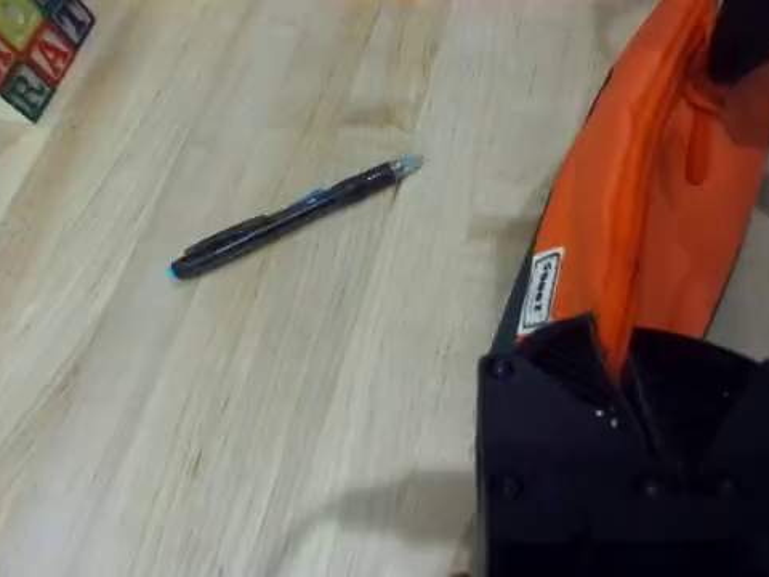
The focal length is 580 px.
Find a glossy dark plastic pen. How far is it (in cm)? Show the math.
Pixel: (253, 233)
Edge pixels: (170, 272), (418, 157)
Size in the image = sqrt((418 - 170)^2 + (272 - 157)^2) = 273 px
True size ≈ 14.6 cm
Distance from the camera = focal length * true size / size in the image = 580 * 14.6 / 273 = 31.0 cm
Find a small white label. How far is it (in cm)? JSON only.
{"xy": [534, 297], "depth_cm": 22.9}
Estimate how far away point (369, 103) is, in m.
0.350
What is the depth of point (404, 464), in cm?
26.2
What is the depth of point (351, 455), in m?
0.266
